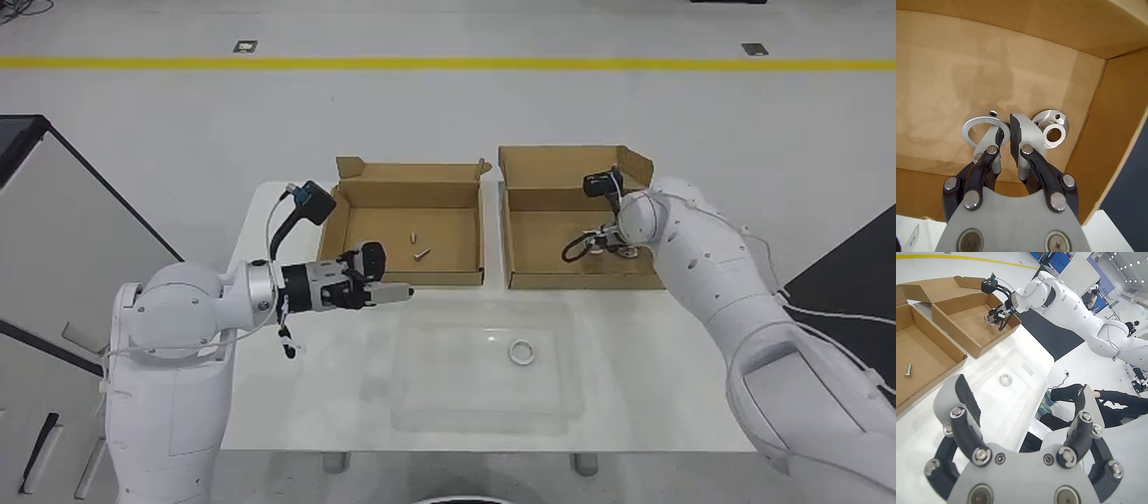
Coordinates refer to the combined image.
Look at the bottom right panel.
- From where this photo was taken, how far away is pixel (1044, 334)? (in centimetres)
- Somewhere near 120.6 cm.
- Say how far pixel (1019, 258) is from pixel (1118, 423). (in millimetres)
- 5384 mm
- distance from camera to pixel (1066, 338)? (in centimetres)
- Pixel (1066, 338) sits about 113.6 cm away.
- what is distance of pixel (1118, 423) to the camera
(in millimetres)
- It's 898 mm away.
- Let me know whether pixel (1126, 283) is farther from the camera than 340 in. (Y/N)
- N
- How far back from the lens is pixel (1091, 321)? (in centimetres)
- About 36.3 cm from the camera.
